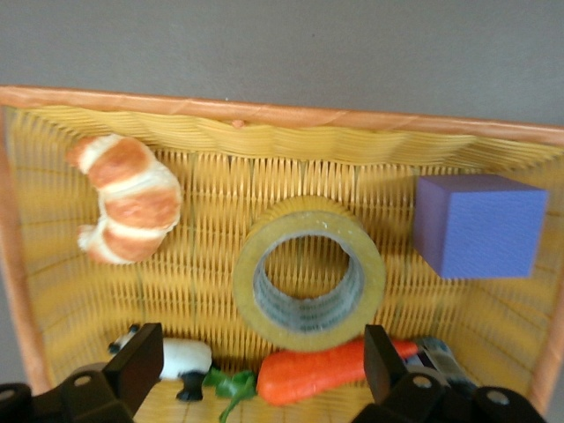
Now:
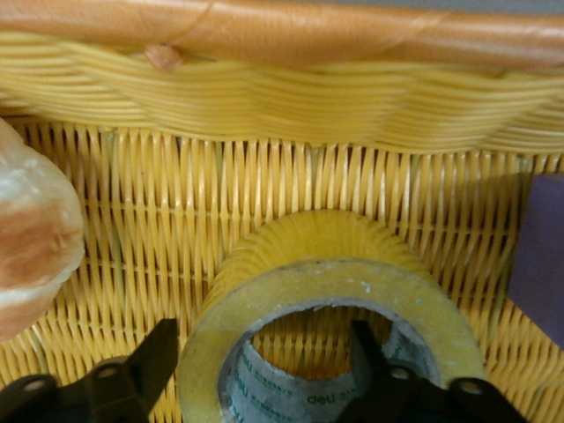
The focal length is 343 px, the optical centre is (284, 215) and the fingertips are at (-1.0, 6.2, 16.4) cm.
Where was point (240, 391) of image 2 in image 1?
[262, 293]
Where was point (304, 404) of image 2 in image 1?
[297, 309]
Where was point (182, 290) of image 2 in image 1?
[227, 243]
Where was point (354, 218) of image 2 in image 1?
[324, 199]
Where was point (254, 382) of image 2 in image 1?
[269, 294]
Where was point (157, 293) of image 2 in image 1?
[212, 245]
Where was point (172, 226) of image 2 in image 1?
[224, 205]
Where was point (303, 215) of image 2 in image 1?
[296, 197]
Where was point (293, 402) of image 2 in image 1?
[291, 307]
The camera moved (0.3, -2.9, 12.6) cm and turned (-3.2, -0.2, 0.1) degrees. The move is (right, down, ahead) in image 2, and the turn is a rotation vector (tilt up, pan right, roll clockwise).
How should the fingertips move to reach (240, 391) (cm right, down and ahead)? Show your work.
Same point in image 1: (262, 293)
Lens distortion: small
Without the rotation = (262, 293) rotated by (3.2, 0.2, -0.1) degrees = (264, 273)
Parallax in y = 273 - 391 = -118 px
Pixels from centre = 273 - 215 = 58 px
Depth = (focal length × move down - pixels from centre × move ahead) / parallax = (343 × (-2.9) - 58 × 12.6) / (-118) = (-994.7 - 730.8) / (-118) = -1725.5 / (-118) = 14.6 cm
Right of the camera = (x - centre x) × depth / focal length = (240 - 284) × 14.6 / 343 = -1.9 cm
Down from the camera = (y - centre y) × depth / focal length = (391 - 215) × 14.6 / 343 = 7.5 cm
Offset = (right, down, depth) - fingertips = (-1.9, 7.5, 14.6) - (-1.0, 6.2, 16.4) = (-0.9, 1.3, -1.8) cm
Between the fingers? maybe
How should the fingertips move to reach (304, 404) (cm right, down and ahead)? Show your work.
Same point in image 1: (297, 309)
Lens distortion: small
Without the rotation = (297, 309) rotated by (3.2, 0.2, -0.1) degrees = (298, 289)
Parallax in y = 289 - 404 = -115 px
Pixels from centre = 289 - 215 = 74 px
Depth = (focal length × move down - pixels from centre × move ahead) / parallax = (343 × (-2.9) - 74 × 12.6) / (-115) = (-994.7 - 932.4) / (-115) = -1927.1 / (-115) = 16.8 cm
Right of the camera = (x - centre x) × depth / focal length = (304 - 284) × 16.8 / 343 = 1.0 cm
Down from the camera = (y - centre y) × depth / focal length = (404 - 215) × 16.8 / 343 = 9.3 cm
Offset = (right, down, depth) - fingertips = (1.0, 9.3, 16.8) - (-1.0, 6.2, 16.4) = (2.0, 3.1, 0.4) cm
Between the fingers? no
